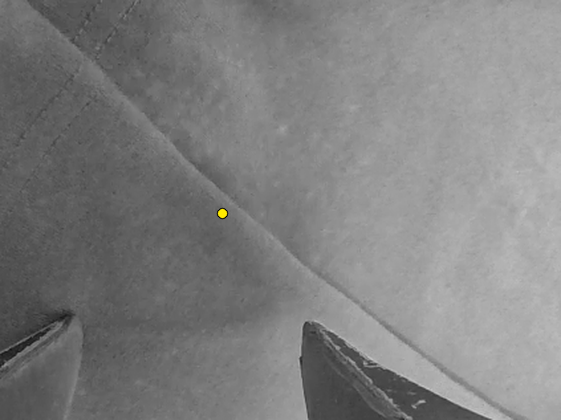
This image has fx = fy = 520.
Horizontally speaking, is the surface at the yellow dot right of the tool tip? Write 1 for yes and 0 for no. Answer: 1
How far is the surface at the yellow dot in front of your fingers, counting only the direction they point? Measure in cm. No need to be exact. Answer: Around 3 centimeters
